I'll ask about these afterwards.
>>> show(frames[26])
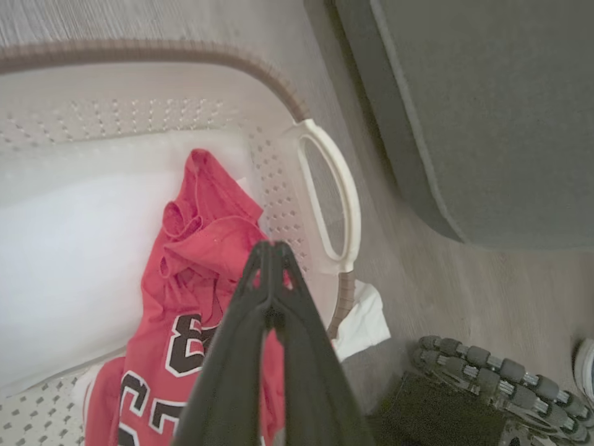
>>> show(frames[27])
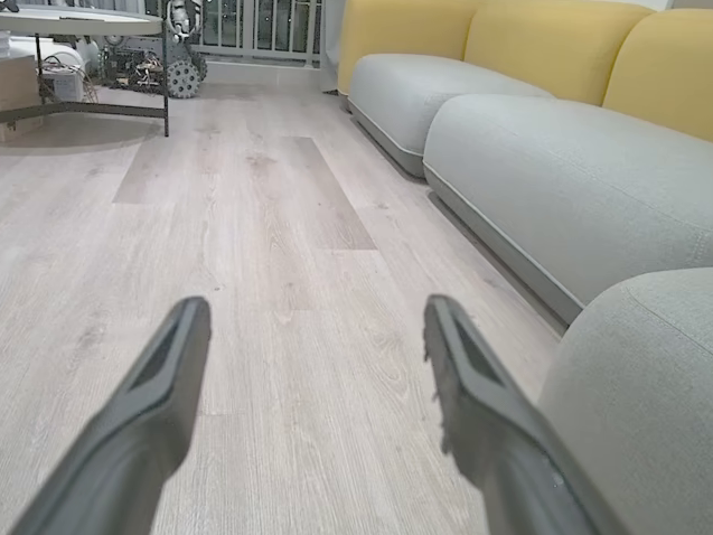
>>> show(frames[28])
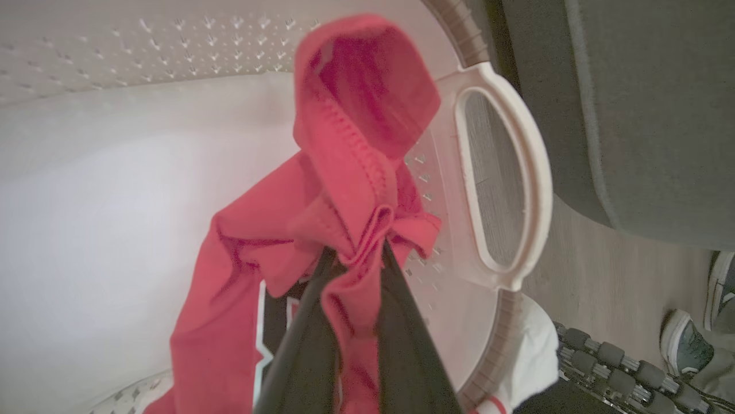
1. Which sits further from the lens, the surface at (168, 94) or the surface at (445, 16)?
Ranking the surface at (445, 16) and the surface at (168, 94) by depth, the farther comes out as the surface at (168, 94).
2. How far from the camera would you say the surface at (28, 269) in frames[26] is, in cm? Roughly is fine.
Relative to the camera, the surface at (28, 269) in frames[26] sits at a depth of 21 cm.
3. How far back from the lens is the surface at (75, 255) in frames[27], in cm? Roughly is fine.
The surface at (75, 255) in frames[27] lies at roughly 124 cm from the camera.
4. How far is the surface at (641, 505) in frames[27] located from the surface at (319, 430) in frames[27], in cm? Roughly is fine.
A straight line from the surface at (641, 505) in frames[27] to the surface at (319, 430) in frames[27] would be 44 cm long.
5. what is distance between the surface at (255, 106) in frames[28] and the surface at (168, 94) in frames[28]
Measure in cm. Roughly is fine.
The 3D distance between the surface at (255, 106) in frames[28] and the surface at (168, 94) in frames[28] comes to 5 cm.
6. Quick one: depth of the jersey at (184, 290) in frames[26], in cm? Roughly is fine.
The depth at the jersey at (184, 290) in frames[26] is 26 cm.
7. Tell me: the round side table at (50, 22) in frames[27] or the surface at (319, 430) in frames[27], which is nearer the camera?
Comparing the round side table at (50, 22) in frames[27] and the surface at (319, 430) in frames[27], the smaller distance from the camera belongs to the surface at (319, 430) in frames[27].
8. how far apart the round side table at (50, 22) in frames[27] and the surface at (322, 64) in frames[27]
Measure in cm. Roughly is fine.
Straight-line distance, the round side table at (50, 22) in frames[27] to the surface at (322, 64) in frames[27]: 211 cm.
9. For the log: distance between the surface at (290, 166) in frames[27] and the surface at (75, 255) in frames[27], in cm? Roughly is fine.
The distance of the surface at (290, 166) in frames[27] from the surface at (75, 255) in frames[27] is about 96 cm.
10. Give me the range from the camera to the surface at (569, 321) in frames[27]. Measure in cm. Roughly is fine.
Along the camera's viewing axis, the surface at (569, 321) in frames[27] is 109 cm out.
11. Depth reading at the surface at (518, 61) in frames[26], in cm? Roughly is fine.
The camera sees the surface at (518, 61) in frames[26] at a depth of 23 cm.
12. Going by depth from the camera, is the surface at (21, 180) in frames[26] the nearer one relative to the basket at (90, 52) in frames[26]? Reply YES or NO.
NO
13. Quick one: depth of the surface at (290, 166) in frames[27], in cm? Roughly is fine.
The depth at the surface at (290, 166) in frames[27] is 203 cm.
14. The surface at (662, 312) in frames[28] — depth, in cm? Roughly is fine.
The distance from the camera to the surface at (662, 312) in frames[28] is 64 cm.
